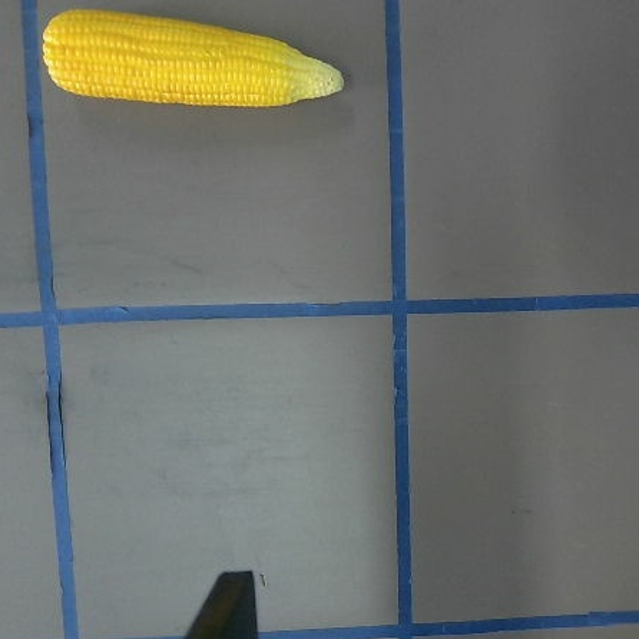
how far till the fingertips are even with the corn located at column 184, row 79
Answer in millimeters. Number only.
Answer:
267
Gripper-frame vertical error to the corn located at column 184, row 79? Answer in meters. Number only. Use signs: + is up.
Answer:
+0.194
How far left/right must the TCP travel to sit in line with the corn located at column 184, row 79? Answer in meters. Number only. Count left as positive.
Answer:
+0.146
